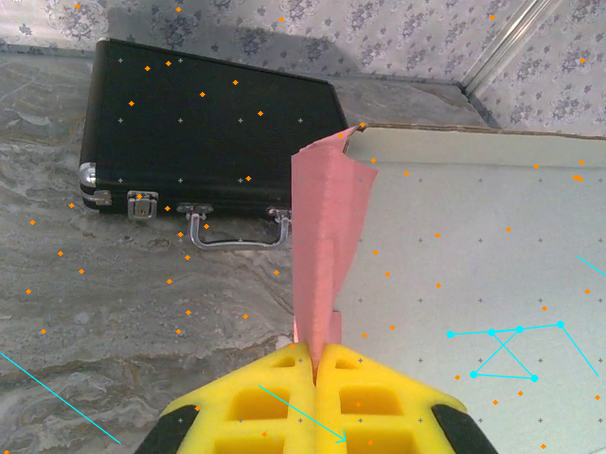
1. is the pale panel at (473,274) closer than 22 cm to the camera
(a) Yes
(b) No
a
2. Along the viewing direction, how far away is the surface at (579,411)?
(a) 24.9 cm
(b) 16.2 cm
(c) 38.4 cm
b
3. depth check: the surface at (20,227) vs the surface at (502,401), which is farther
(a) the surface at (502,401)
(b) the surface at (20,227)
b
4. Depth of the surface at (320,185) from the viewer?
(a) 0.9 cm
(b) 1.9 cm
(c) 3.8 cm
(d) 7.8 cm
d
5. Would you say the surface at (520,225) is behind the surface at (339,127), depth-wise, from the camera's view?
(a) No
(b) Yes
a
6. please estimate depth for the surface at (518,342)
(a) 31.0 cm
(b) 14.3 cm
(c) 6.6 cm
b
